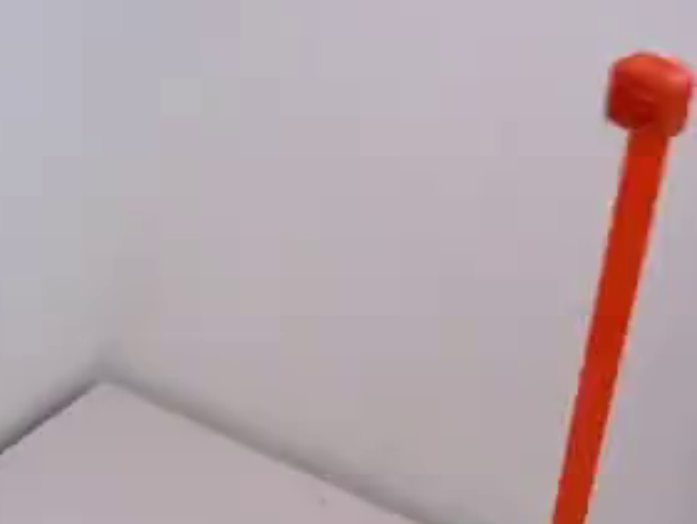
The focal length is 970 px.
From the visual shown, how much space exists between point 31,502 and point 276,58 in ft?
1.45

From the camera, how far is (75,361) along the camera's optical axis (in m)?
0.98

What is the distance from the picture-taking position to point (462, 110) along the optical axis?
884 millimetres

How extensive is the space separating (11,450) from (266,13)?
44.8cm

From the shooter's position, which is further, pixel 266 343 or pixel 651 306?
pixel 266 343

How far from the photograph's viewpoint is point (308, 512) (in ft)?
3.07

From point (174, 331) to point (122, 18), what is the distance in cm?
32.1

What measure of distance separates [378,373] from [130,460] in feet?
0.82

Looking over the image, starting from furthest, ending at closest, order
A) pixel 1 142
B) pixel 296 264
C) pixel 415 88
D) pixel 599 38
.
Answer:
pixel 296 264 > pixel 415 88 > pixel 599 38 > pixel 1 142

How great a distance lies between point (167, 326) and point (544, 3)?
1.587ft

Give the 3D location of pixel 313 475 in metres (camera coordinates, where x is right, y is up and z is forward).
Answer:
(-0.036, -0.223, 1.004)

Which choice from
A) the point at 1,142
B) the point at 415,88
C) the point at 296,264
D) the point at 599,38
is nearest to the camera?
the point at 1,142

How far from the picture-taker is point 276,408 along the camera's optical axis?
3.302ft

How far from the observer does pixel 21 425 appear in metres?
0.92

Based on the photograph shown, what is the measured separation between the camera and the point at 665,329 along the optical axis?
34.51 inches

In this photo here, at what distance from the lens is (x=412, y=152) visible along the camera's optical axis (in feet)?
2.97

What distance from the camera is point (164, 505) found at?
0.87 metres

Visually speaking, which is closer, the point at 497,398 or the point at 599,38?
the point at 599,38

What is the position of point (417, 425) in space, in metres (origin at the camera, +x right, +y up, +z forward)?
(0.070, -0.165, 0.967)

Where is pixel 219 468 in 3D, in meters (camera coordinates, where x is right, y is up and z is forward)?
(-0.127, -0.204, 0.959)

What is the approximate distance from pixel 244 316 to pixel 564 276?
32.2 cm

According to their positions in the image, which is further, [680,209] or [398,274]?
[398,274]

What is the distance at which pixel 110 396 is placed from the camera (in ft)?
3.32
